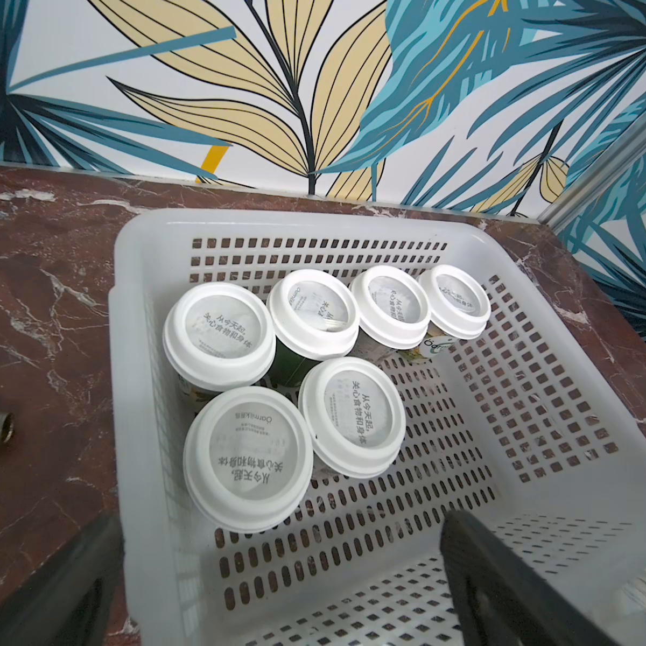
### Drag the basket at (527, 447) horizontally toward the nearest side edge of the frame. Which of its sides is at the back, right or left?
1) right
2) left
2

### With the camera held level facing north, which way from centre lies the basket at (527, 447), east or west?
1) west
2) east
2

